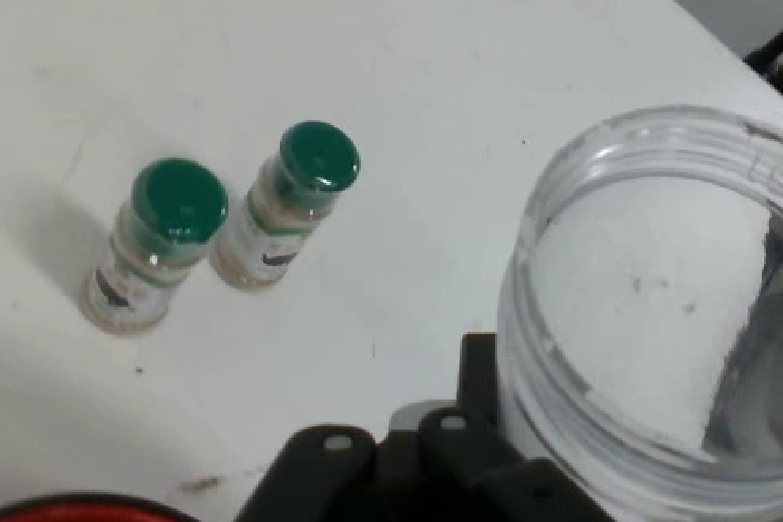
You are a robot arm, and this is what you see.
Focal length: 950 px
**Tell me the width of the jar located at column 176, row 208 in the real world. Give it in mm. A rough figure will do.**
33 millimetres

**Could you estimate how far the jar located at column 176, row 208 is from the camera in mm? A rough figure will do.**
375 millimetres

